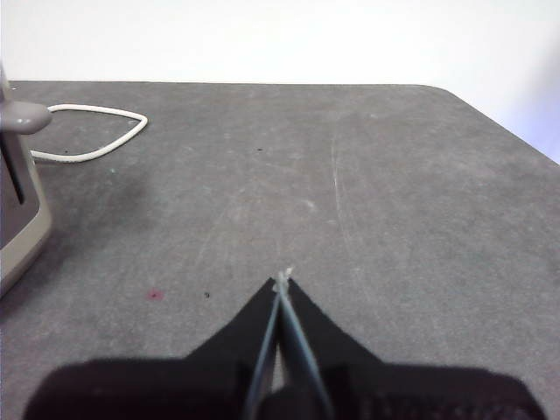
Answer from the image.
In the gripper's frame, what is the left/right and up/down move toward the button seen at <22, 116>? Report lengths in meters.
Left 0.153 meters, up 0.039 meters.
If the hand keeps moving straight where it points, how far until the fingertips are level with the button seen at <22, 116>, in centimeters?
11.9 centimeters.
